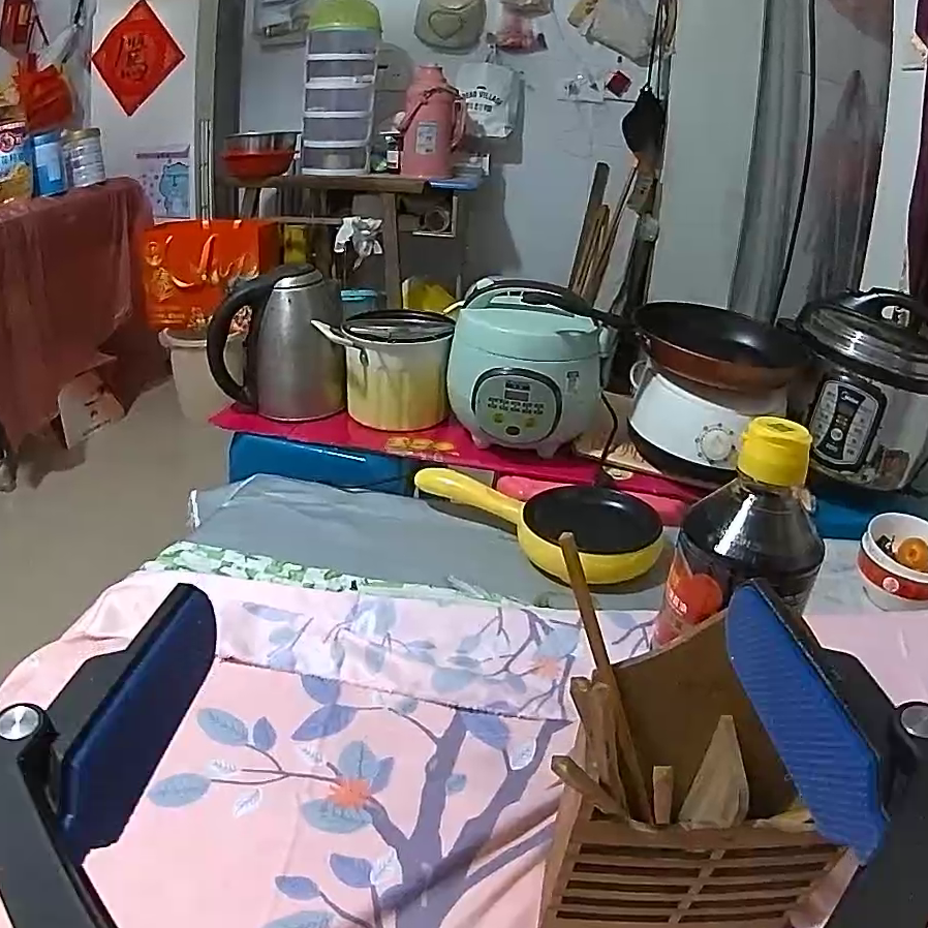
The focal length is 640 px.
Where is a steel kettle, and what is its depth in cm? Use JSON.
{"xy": [295, 371], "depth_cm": 91.1}
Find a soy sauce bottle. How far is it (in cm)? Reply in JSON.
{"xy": [748, 529], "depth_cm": 26.7}
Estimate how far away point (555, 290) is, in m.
0.852
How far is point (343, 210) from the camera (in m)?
1.993
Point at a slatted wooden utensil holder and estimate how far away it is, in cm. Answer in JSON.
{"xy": [616, 879], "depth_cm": 23.3}
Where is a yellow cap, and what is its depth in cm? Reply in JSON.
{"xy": [771, 445], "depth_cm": 26.2}
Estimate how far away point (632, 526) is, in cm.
63.9
